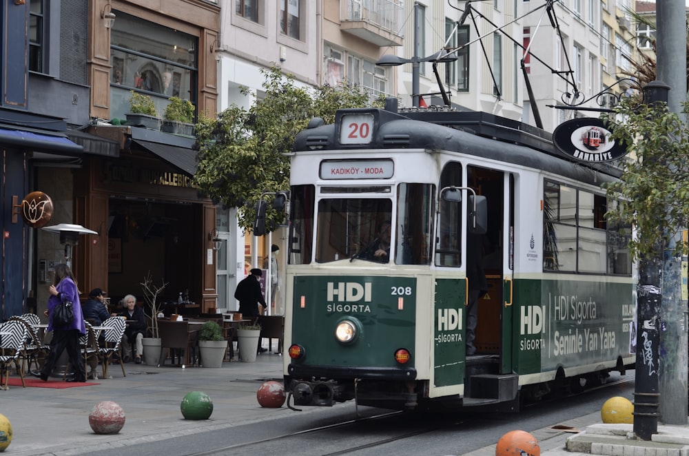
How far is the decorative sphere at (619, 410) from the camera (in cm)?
1182.8
